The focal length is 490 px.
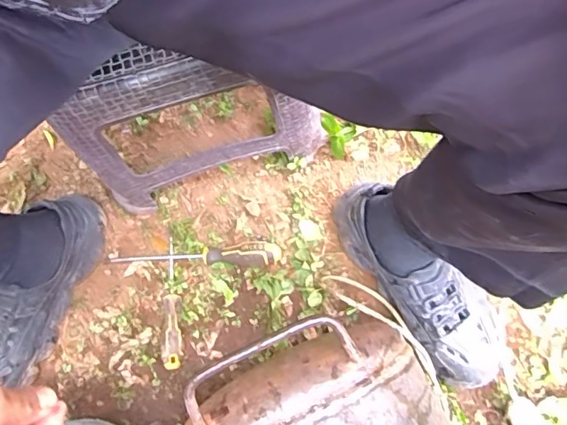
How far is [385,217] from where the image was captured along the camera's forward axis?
566 mm

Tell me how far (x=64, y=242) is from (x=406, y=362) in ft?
1.517

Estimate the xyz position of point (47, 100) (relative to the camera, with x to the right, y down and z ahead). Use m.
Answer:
(-0.198, -0.094, 0.407)

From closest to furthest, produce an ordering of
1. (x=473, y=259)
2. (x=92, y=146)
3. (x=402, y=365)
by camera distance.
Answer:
(x=402, y=365)
(x=473, y=259)
(x=92, y=146)

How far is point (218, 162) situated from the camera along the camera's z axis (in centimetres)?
67.4

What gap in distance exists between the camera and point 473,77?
0.239m

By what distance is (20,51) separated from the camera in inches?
14.12

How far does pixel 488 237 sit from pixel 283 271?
369mm

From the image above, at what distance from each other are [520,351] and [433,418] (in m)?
0.298

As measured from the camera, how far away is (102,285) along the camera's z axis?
2.317ft

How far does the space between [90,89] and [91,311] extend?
1.184 feet

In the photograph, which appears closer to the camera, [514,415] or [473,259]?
[473,259]

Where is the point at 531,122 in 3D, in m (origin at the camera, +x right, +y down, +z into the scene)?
(0.117, -0.042, 0.230)

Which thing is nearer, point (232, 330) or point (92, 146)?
point (92, 146)

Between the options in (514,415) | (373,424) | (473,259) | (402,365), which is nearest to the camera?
(373,424)

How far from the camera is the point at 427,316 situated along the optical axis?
1.961 ft

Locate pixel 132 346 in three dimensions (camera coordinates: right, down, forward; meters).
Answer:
(-0.210, 0.186, 0.675)

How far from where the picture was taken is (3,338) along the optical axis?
621 millimetres

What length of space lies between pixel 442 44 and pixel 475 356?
0.467 metres

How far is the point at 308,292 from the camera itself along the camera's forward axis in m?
0.672

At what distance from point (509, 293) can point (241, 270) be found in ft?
1.159

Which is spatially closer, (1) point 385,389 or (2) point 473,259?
(1) point 385,389

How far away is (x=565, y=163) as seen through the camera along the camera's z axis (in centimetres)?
22.5
